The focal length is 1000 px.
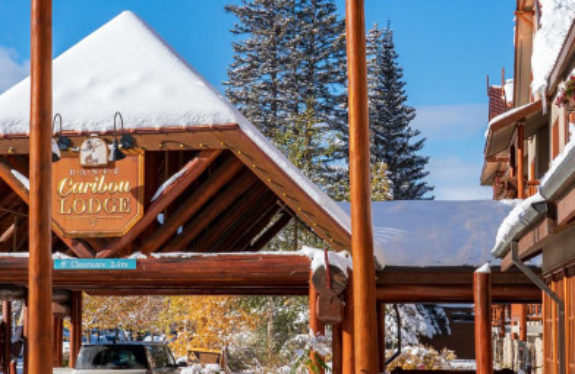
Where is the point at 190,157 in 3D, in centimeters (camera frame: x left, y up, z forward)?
(163, 50, 1688)

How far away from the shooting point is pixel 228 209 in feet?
62.7

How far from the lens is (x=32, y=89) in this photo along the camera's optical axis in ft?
35.3

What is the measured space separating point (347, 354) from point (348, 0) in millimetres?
5072

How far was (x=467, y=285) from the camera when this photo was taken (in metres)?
16.6

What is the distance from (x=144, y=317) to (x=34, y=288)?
30301 millimetres

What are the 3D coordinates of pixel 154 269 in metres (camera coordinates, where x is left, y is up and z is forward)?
(2.10, -1.31, 15.76)

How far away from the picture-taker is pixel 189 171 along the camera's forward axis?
15429mm

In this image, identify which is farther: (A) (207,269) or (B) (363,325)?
(A) (207,269)

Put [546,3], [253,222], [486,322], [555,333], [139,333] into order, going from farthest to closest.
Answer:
[139,333] → [253,222] → [546,3] → [555,333] → [486,322]

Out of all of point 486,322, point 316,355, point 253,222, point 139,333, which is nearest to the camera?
point 486,322

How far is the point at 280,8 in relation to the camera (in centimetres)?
5510

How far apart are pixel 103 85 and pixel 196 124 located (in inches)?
85.5

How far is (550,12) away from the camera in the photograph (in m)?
17.1

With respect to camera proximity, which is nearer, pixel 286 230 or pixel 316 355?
pixel 316 355

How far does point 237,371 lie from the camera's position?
36.6 m

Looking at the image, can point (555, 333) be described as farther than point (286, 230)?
No

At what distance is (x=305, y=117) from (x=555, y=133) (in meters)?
29.9

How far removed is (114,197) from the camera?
15.8 m

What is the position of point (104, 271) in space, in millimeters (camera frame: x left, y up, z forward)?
(2891, -1333, 15803)

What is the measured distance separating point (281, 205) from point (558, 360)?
7.30 meters

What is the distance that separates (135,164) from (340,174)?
31618 millimetres

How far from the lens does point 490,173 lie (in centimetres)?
3394
